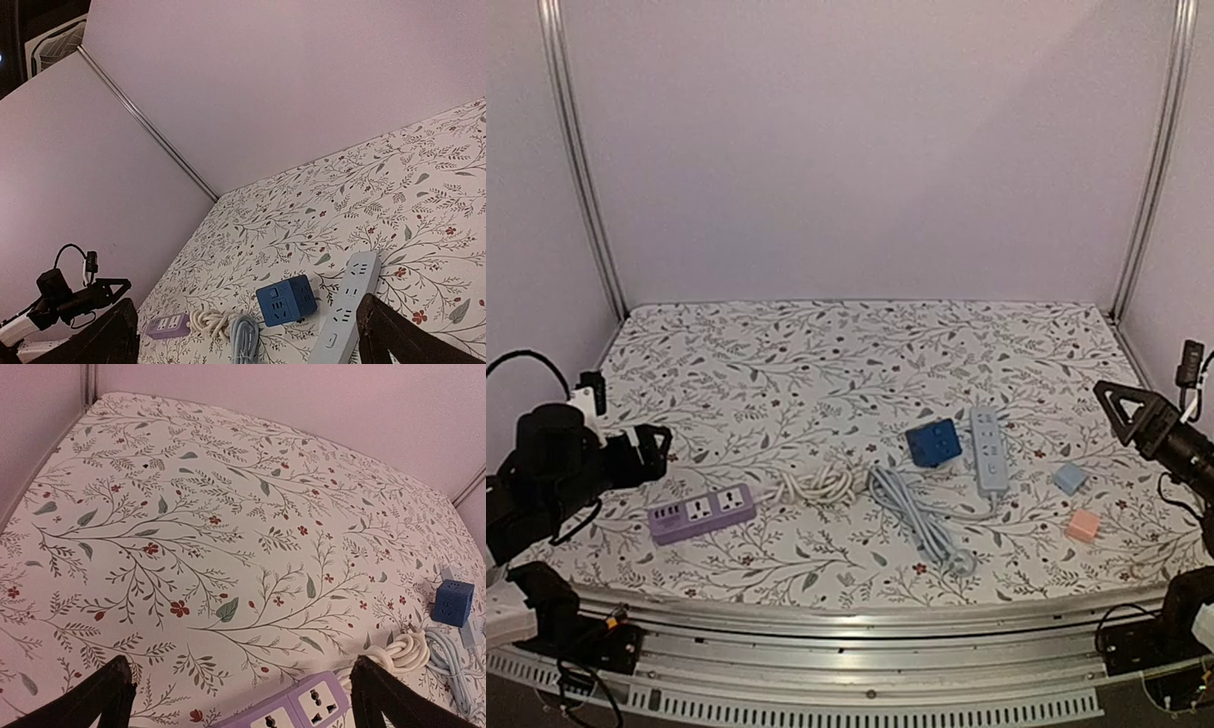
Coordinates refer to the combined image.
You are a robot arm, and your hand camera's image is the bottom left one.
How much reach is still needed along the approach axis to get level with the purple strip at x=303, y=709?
0.049 metres.
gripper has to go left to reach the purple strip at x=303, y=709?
No.
